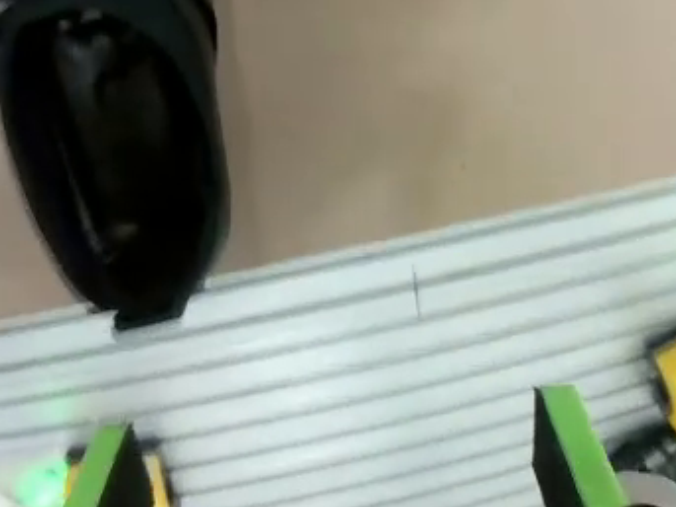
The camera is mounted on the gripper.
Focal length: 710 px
Input: Tell me the distance between the camera and the aluminium rail @ (x=442, y=369). Give it in cm. Leave out the unit.
Output: 55.4
Input: How far is the spot at (x=493, y=271) from me, looking through this camera? Give it in cm. Leave out the unit.
Output: 52.1
Input: Give the depth of the spot at (x=69, y=334) relative to the camera. Give it in cm. Leave out the unit.
Output: 48.7
Input: Tell me how far into the scene the spot at (x=493, y=411) sits, measured from the camera. Give it in cm. Leave out the unit.
Output: 58.4
Input: At what distance from the camera does the spot at (x=282, y=423) appear? Give it in cm. Leave out the unit.
Output: 55.2
Input: What is the distance between the spot at (x=282, y=423) and the spot at (x=594, y=407), measured point to point? Give it in cm. Leave out the unit.
Output: 27.7
